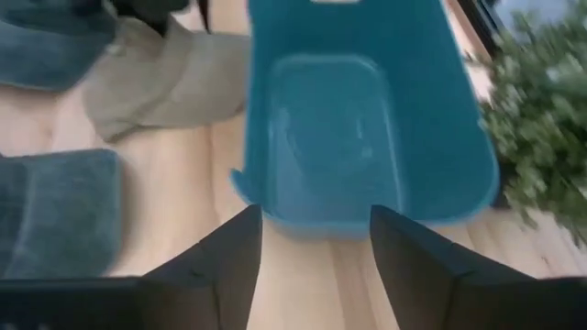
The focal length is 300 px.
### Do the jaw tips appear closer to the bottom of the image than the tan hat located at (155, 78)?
Yes.

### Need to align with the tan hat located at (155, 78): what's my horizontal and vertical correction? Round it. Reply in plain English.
0.17 meters to the left and 0.03 meters up, then it's aligned.

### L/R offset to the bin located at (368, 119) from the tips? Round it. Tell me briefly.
About 0.08 meters to the right.

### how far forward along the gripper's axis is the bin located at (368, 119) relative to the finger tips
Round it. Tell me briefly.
I'd say 0.26 meters.

